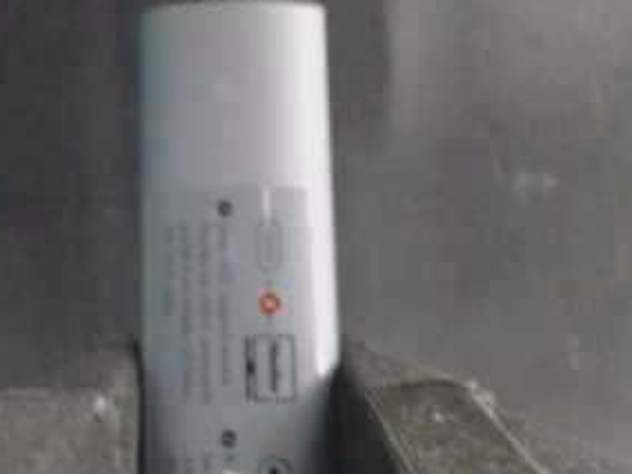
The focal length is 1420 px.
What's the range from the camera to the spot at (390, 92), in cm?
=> about 24.9 centimetres
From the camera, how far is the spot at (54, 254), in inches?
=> about 9.6 inches
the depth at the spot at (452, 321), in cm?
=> about 24.9 centimetres
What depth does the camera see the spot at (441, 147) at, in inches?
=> about 9.8 inches
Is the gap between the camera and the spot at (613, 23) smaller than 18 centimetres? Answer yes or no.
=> no
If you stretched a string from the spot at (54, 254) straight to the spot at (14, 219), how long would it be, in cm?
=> about 0.9 centimetres
